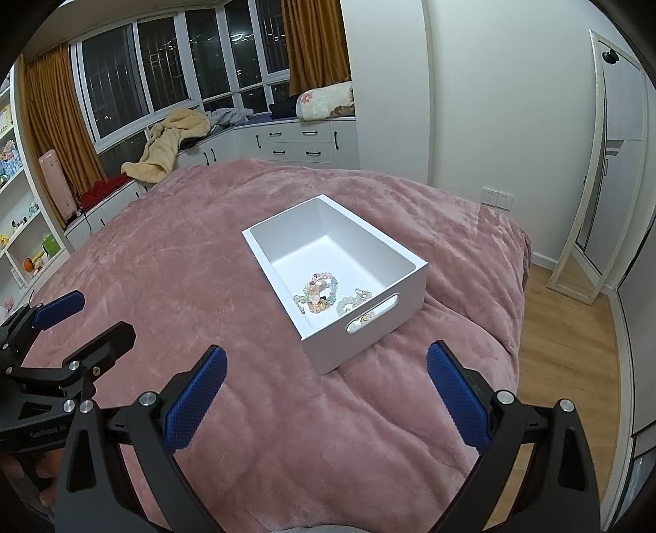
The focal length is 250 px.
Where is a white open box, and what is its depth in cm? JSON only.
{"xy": [390, 295], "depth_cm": 30.4}
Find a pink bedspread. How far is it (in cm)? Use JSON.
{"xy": [185, 267], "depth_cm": 54.6}
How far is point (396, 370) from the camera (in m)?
0.301
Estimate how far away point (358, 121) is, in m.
1.097
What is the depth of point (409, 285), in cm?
31.5
